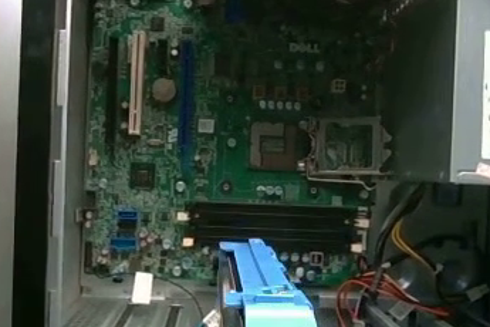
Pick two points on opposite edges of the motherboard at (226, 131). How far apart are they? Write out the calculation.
True size ≈ 24.3 cm
Endpoints: (89, 128), (381, 136)
Apparent size = √((381 − 89)² + (136 − 128)²) = 292 px
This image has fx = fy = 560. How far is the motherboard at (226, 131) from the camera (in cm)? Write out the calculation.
Distance = focal length × true size ÷ apparent size = 560 × 24.3 ÷ 292 = 46.6 cm
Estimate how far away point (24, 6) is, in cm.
31.8
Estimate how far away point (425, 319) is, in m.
0.459
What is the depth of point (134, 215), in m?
0.472
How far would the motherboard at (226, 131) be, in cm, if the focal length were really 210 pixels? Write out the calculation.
Distance = focal length × true size ÷ apparent size = 210 × 24.3 ÷ 292 = 17.5 cm
